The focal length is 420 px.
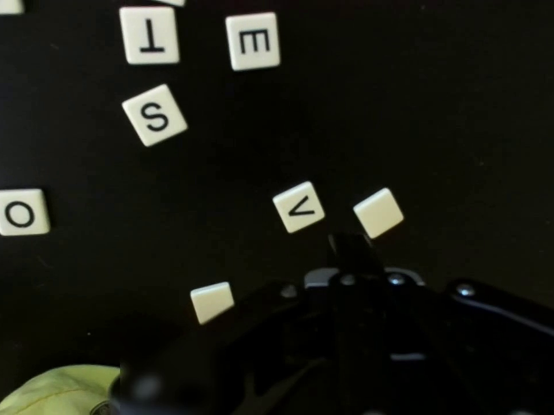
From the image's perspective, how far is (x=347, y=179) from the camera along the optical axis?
0.20m

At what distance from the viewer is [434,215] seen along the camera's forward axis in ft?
0.69

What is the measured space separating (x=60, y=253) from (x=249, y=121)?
0.330 feet

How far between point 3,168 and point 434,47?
18.2 cm

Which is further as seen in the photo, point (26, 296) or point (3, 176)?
point (26, 296)

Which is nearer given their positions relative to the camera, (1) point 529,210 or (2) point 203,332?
(2) point 203,332

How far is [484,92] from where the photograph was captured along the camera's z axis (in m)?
0.19

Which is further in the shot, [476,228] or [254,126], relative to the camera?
[476,228]

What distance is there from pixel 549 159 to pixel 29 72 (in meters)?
0.23

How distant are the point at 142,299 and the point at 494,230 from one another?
18.1 centimetres

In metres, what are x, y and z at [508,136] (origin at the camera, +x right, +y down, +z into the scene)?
(0.109, -0.034, 0.200)

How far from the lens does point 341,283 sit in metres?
0.12

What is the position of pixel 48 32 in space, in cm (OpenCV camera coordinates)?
(-8.2, -6.3, 15.2)

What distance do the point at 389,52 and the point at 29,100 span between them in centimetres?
14.2

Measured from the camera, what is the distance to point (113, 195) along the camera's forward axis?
0.585ft

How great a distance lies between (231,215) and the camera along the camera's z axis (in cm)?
19.1

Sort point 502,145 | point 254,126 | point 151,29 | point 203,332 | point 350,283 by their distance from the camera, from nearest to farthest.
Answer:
point 203,332 → point 350,283 → point 151,29 → point 254,126 → point 502,145

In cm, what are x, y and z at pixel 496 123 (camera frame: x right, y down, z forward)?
(10.1, -3.9, 19.7)

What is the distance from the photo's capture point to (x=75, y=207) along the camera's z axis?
17.8 cm

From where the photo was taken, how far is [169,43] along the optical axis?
0.16 meters

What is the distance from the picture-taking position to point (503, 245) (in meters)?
0.23

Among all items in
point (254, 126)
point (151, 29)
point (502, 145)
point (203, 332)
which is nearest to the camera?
point (203, 332)

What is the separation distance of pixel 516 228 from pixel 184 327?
0.18m
